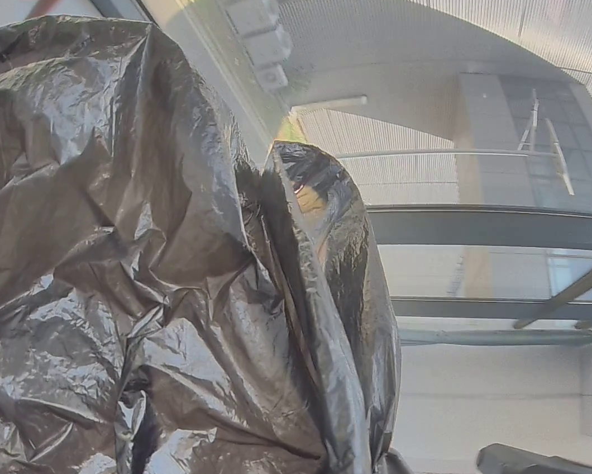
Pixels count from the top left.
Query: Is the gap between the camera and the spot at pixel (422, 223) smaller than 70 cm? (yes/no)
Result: no
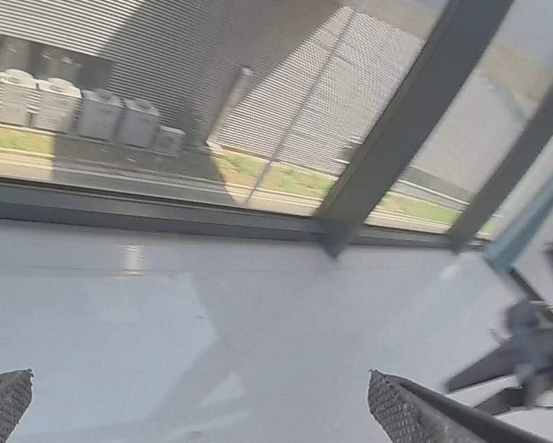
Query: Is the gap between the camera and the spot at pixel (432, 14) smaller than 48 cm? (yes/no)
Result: no
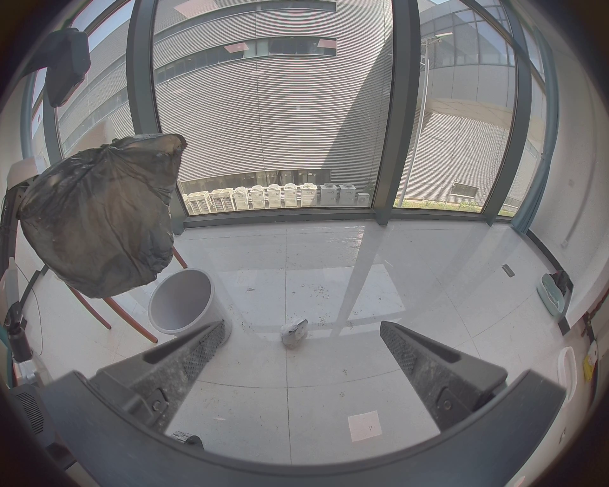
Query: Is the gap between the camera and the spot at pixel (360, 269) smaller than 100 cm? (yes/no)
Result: yes
